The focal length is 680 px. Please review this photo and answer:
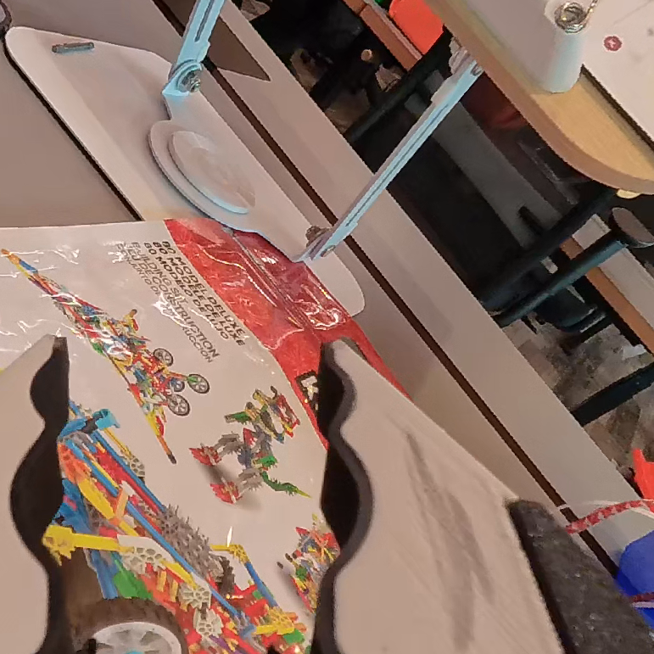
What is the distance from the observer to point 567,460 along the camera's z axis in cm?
56.2

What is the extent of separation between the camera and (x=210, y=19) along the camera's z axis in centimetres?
41.7

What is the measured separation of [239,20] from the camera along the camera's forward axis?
0.696 m

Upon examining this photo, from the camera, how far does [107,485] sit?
0.206 metres

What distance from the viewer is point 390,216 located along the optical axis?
64.3 cm

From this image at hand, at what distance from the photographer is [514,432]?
52.2 cm

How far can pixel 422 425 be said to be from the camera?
4.35 inches
